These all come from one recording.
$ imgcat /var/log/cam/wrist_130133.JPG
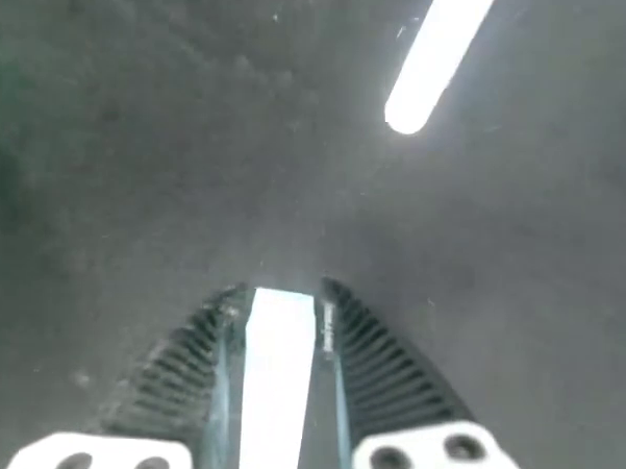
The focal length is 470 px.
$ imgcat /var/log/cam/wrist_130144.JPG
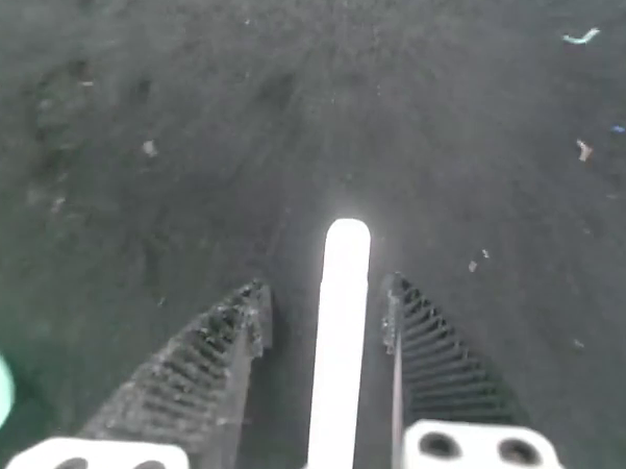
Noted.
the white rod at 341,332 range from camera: 13.4 centimeters
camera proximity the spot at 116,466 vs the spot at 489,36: the spot at 116,466
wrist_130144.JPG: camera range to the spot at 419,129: 12.8 centimeters
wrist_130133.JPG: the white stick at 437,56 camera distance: 13.8 centimeters
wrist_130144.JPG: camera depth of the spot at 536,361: 14.0 centimeters
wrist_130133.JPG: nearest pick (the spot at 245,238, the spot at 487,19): the spot at 487,19
